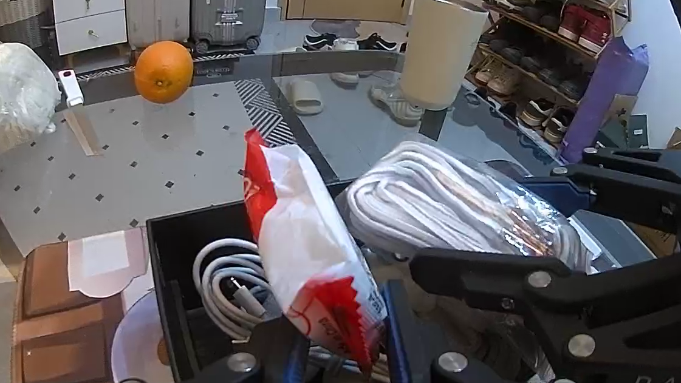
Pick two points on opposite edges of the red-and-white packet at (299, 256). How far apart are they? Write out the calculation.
Physical span ~ 2.3 cm
Endpoints: (266, 274), (349, 231)
Apparent span = sqrt((349 - 266)**2 + (274 - 231)**2) = 93 px
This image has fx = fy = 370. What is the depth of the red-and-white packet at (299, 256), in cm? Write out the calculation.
Depth = focal length * physical span / apparent span = 370 * 2.3 / 93 = 9.2 cm
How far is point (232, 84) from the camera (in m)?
0.40
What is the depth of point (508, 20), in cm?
161.6
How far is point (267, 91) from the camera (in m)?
0.40
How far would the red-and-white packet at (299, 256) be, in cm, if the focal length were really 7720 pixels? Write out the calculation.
Depth = focal length * physical span / apparent span = 7720 * 2.3 / 93 = 190.9 cm
